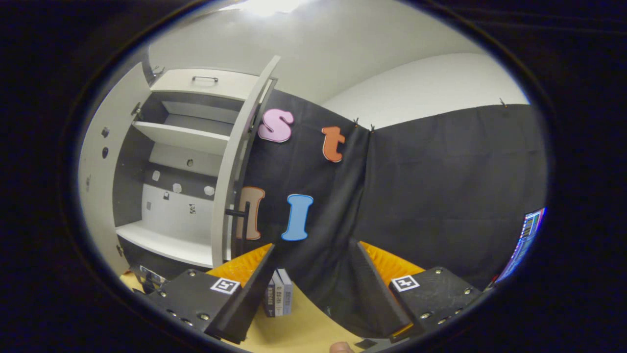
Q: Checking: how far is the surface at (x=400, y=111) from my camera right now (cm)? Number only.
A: 97.5
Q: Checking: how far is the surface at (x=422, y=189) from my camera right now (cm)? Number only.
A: 72.5
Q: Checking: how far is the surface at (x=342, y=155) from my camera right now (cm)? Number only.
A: 101.1
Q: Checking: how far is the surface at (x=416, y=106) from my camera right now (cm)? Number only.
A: 86.6
